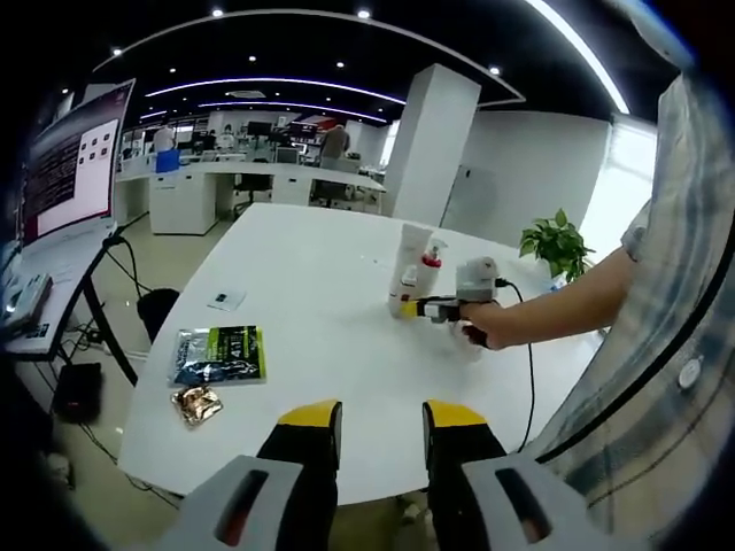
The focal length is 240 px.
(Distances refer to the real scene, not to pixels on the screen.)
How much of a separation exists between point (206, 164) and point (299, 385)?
3.252 meters

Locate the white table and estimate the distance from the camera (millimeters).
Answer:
(311, 288), 518 millimeters

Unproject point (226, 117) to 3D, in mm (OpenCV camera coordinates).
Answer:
(-3846, -4382, 4042)

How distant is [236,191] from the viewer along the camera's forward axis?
2826 mm

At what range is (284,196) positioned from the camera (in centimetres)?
212.6

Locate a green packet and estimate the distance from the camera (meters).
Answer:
(218, 354), 0.300 meters

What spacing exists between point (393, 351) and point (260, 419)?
0.248m

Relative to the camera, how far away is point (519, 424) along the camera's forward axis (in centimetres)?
31.6

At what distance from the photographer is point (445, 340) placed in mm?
474

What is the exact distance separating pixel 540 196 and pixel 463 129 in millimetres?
1219

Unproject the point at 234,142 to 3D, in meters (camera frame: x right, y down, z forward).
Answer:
(-3.273, -3.364, 4.040)

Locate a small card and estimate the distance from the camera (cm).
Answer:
[226, 300], 41.1 cm

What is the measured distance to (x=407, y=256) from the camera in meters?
0.469

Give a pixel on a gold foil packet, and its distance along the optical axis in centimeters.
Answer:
(196, 403), 22.4 centimeters

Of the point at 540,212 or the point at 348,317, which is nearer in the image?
the point at 348,317

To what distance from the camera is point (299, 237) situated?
0.747 metres

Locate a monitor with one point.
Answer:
(69, 161)

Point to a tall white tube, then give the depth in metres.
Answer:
(414,245), 0.461 metres

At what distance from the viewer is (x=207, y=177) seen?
1810 millimetres

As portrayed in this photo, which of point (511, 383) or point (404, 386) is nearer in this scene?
point (404, 386)

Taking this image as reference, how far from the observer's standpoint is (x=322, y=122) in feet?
16.047

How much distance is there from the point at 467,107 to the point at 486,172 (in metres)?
1.048
